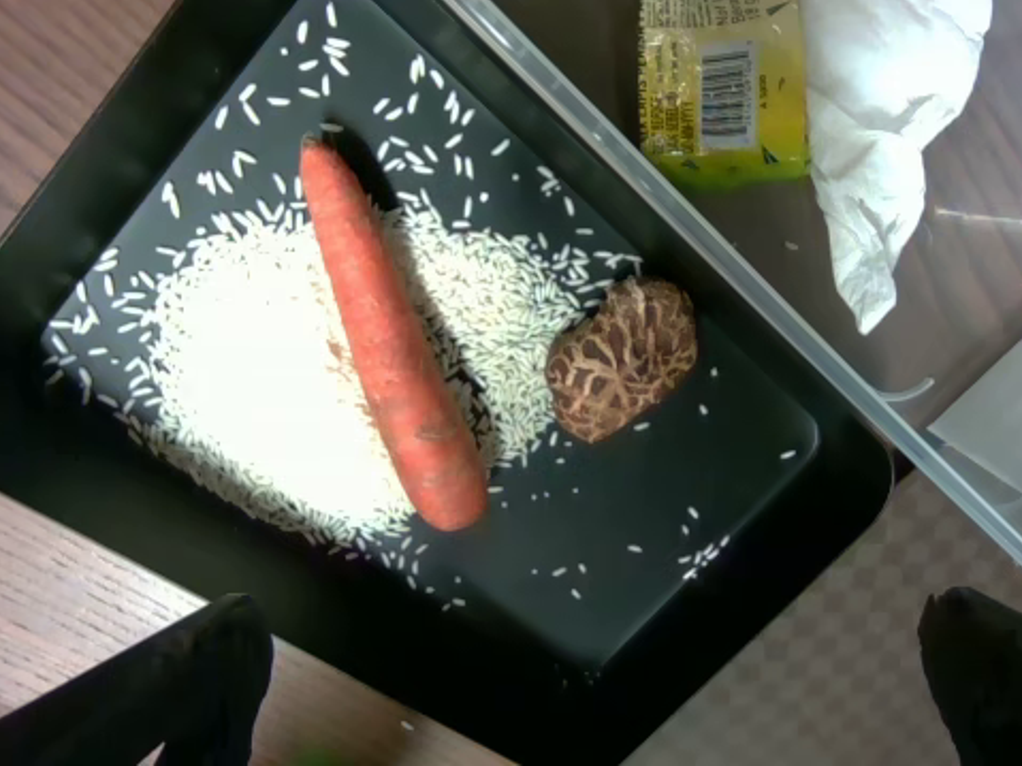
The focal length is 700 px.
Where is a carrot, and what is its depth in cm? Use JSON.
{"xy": [429, 442], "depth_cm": 23.0}
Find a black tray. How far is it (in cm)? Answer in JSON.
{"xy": [553, 673], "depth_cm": 30.9}
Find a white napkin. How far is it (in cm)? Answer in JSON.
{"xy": [895, 48], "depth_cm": 21.8}
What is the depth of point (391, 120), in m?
0.220
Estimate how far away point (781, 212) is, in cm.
25.5
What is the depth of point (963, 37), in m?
0.216
